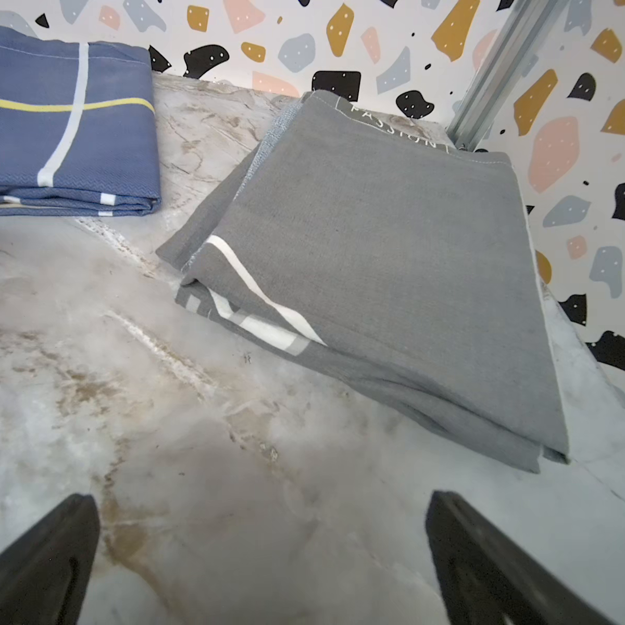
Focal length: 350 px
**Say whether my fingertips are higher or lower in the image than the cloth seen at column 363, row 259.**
lower

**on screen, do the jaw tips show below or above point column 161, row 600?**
above

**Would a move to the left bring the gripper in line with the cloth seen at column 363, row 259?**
no

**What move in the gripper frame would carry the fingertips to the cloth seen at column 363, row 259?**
right by 5.6 centimeters; up by 2.2 centimeters; forward by 13.5 centimeters

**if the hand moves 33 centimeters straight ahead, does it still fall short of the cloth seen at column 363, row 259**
no

